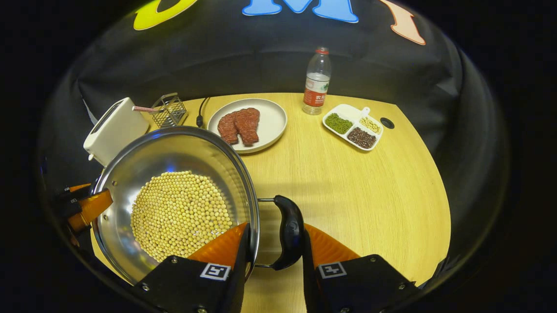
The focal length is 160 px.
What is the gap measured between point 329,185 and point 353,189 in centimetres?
5.5

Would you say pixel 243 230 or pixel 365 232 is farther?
pixel 365 232

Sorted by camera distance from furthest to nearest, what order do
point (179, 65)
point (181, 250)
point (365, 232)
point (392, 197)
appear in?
1. point (179, 65)
2. point (392, 197)
3. point (365, 232)
4. point (181, 250)

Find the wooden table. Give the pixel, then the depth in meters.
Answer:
(362, 197), 0.283 meters

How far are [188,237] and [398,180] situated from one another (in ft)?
1.459

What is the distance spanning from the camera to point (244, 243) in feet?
0.325

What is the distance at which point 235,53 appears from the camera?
39.1 cm

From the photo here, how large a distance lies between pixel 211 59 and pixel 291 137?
40.6cm

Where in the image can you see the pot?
[143, 156]

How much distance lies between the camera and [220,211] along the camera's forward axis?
7.57 inches

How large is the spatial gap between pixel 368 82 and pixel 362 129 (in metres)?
0.263

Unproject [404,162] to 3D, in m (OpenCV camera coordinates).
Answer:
(0.350, 0.015, 0.328)

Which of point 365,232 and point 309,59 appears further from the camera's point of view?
point 309,59

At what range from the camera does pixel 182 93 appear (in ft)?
1.619

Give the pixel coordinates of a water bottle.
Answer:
(316,82)

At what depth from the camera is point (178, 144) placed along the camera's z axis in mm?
208

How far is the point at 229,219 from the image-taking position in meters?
0.185

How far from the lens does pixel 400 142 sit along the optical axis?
37.5 cm

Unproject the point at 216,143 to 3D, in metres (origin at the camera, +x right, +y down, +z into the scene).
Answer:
(-0.077, -0.018, 0.184)

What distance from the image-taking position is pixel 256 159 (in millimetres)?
354
